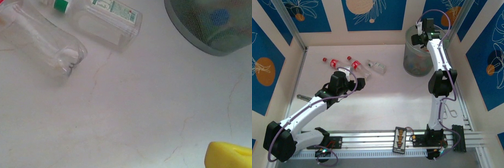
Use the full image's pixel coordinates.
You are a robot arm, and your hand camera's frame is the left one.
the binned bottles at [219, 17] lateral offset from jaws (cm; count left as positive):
-21.8
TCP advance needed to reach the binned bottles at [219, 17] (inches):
12.7
